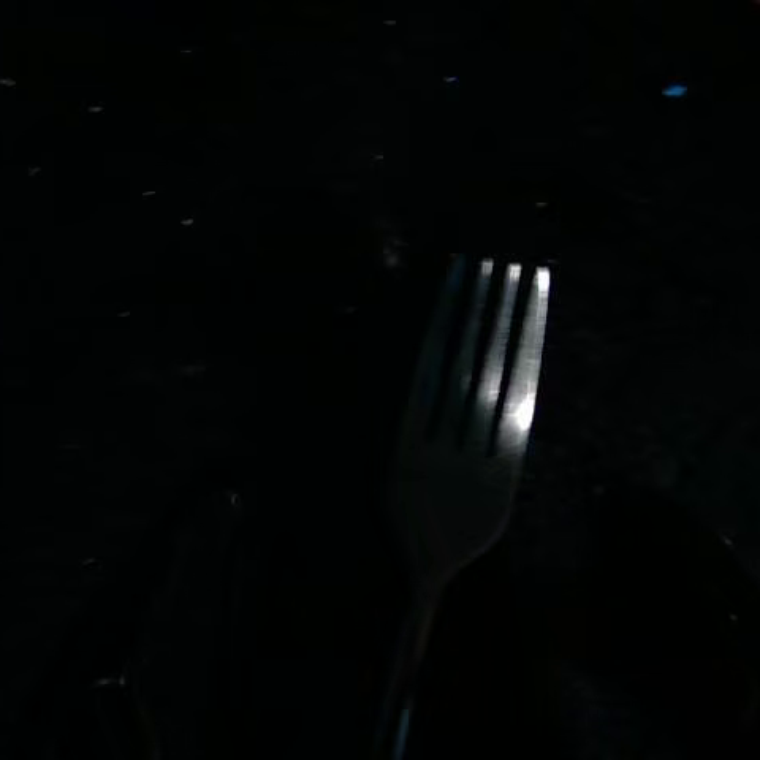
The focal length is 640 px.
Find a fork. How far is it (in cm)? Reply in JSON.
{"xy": [464, 431], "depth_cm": 11.1}
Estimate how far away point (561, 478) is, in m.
0.114
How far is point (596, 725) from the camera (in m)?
0.099
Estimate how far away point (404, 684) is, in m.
0.102
